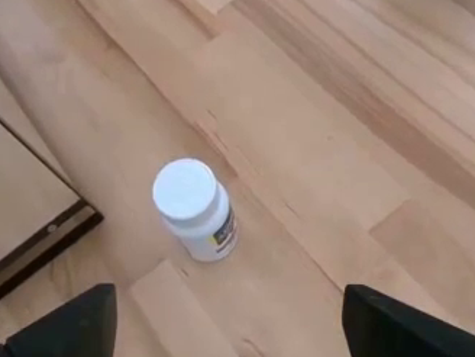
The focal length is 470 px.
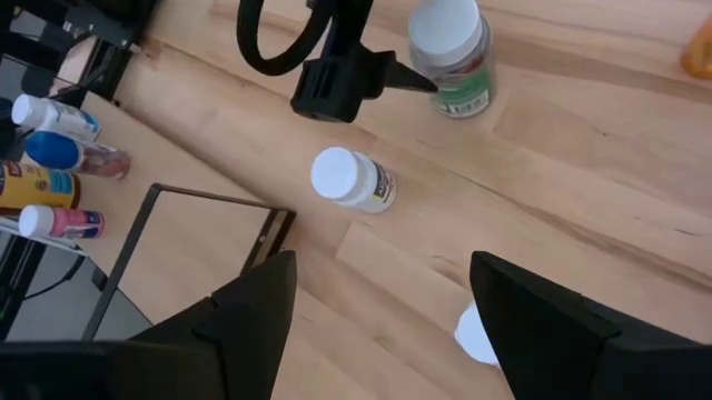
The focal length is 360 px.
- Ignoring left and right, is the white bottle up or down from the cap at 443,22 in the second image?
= down
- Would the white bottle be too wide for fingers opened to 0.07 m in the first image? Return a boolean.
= false
